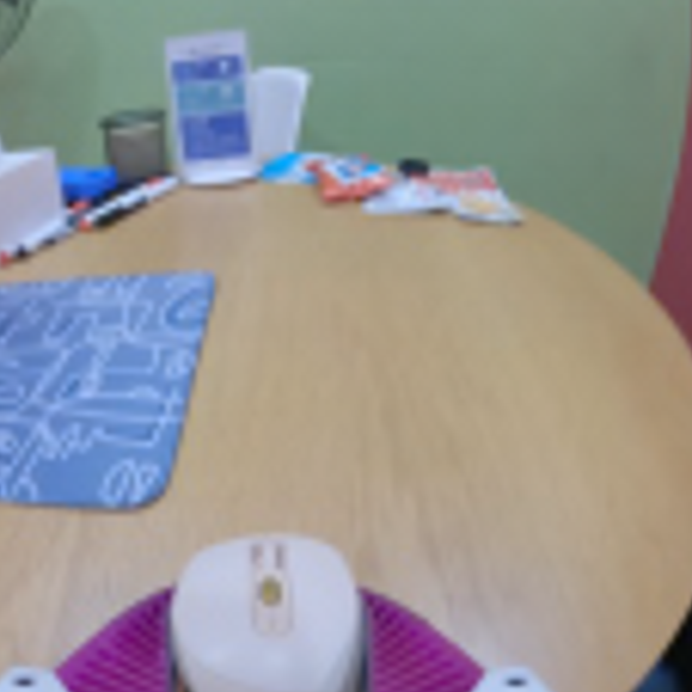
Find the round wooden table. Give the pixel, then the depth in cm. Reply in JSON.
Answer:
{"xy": [437, 388], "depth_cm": 33.9}

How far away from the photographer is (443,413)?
32.0 centimetres

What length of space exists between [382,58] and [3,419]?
131.3cm

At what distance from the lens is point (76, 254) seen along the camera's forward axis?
48.7cm

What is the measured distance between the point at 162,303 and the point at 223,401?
0.13m

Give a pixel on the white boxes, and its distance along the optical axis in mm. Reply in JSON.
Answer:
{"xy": [217, 113], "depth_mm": 610}

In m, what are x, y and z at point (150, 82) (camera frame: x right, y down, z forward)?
(-0.494, -0.724, 1.250)

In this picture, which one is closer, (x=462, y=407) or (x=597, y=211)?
(x=462, y=407)

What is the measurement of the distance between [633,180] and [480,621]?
65.45 inches

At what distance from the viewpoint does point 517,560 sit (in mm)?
235

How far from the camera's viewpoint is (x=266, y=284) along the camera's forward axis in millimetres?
439

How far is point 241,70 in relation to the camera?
58.6cm

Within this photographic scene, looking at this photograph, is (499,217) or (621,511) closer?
(621,511)

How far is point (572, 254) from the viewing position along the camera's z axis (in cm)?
54.2

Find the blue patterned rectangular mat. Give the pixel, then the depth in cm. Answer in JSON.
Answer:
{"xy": [21, 382], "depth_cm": 31.3}

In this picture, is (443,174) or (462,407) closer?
(462,407)

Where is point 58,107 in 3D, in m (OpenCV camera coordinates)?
(-0.774, -0.701, 1.245)

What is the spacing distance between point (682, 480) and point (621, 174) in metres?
1.49

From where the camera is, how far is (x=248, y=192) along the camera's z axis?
63.2 cm

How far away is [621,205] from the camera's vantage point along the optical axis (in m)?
1.51
